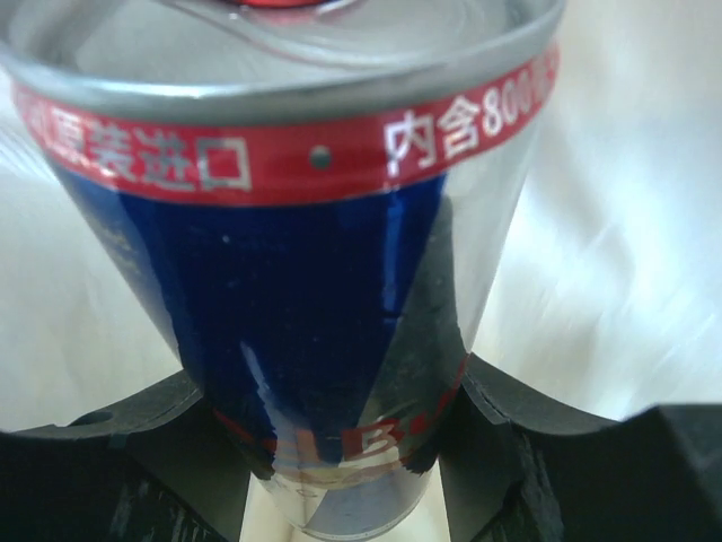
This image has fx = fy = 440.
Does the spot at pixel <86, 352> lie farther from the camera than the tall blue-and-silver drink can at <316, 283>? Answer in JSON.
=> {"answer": true}
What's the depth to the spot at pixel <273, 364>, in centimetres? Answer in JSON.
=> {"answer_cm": 6.7}
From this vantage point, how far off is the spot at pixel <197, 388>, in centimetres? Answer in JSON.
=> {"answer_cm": 8.6}
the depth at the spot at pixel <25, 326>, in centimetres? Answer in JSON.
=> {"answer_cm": 30.3}
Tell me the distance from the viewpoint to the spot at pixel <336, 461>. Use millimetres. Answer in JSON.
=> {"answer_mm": 89}
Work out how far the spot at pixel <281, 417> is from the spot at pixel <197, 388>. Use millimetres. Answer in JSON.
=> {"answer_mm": 20}
